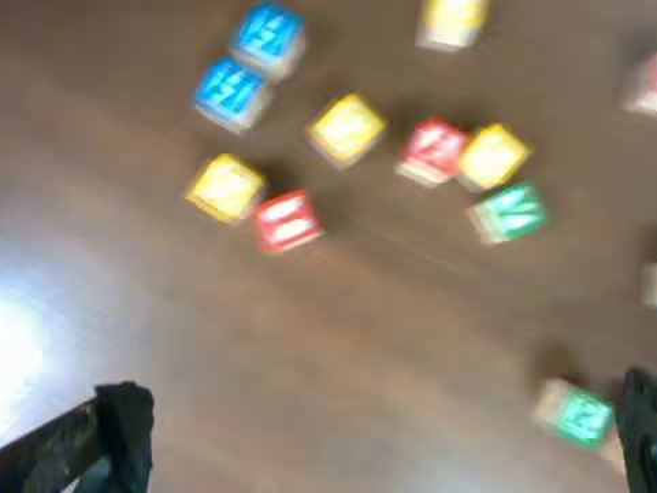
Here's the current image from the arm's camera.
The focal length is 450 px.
Would turning the camera left reduce the error in centring the yellow corner block at (x=226, y=185)?
Answer: yes
Should someone behind the camera, looking the same way, grab the yellow corner block at (x=226, y=185) with their right or left hand to avoid reaching across their body?
Answer: left
